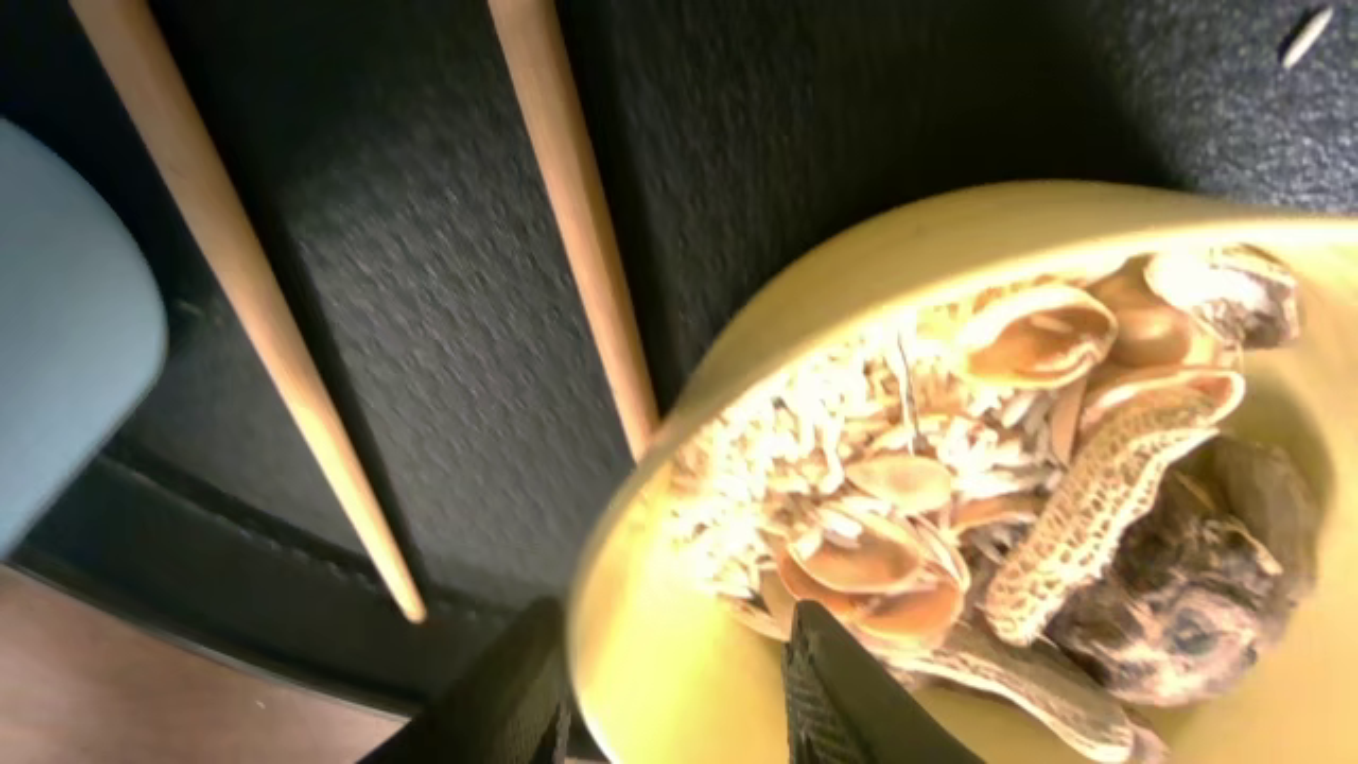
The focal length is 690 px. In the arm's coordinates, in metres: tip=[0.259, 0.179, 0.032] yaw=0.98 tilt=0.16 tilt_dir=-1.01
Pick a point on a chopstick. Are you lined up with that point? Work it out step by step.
Chopstick: at (124, 45)
Going straight down, the gripper lands at: (679, 541)
Gap right in the picture ~ -0.075 m
Gap up in the picture ~ 0.069 m
Picture right, in the arm's axes = (cos(yaw), sin(yaw)) = (cos(0.98), sin(0.98)) = (0.557, 0.830)
Picture up, in the arm's axes = (-sin(yaw), cos(yaw)) = (-0.830, 0.557)
Move = gap right * picture right + gap up * picture up = -0.075 * (0.557, 0.830) + 0.069 * (-0.830, 0.557) = (-0.099, -0.024) m
Target = tip + move = (0.259, 0.179) + (-0.099, -0.024) = (0.160, 0.155) m
Length of the move = sqrt((-0.099)**2 + (-0.024)**2) = 0.102 m
Lined up (within 0.02 m)? 0.102 >= 0.02, so no
